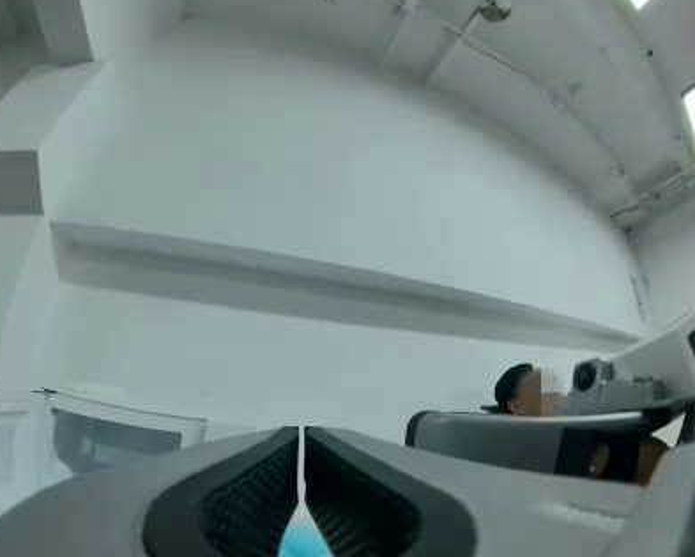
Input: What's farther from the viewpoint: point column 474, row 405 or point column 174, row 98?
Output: point column 474, row 405
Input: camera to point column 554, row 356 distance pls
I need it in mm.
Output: approx. 1515 millimetres
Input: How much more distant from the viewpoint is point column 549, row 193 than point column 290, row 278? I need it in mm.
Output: approx. 979 millimetres
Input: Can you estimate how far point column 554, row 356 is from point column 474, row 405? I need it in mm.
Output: approx. 868 millimetres
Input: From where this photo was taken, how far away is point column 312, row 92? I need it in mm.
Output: approx. 1210 millimetres
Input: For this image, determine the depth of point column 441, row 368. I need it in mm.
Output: approx. 1110 millimetres
